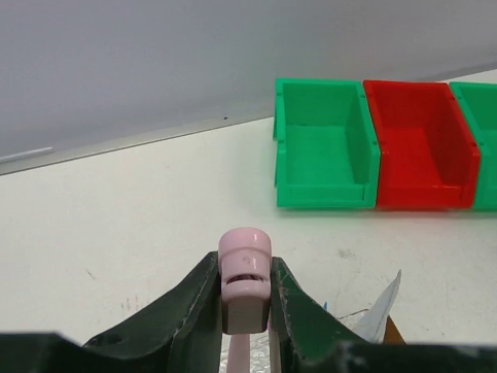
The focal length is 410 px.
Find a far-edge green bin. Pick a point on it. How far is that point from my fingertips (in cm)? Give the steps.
Where the fingertips would meet: at (245, 264), depth ≈ 14.9 cm
Far-edge green bin: at (328, 150), depth ≈ 57.9 cm
Forward = object depth − fingertip depth = 57.9 − 14.9 = 43.0 cm
Right of the fingertips ≈ 10.4 cm
Down from the fingertips ≈ -11.3 cm
Distance = √(forward² + right² + down²) = √(43.0² + 10.4² + (-11.3)²) = 45.7 cm
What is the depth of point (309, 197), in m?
0.489
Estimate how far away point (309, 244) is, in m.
0.489
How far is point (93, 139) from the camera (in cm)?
59.3
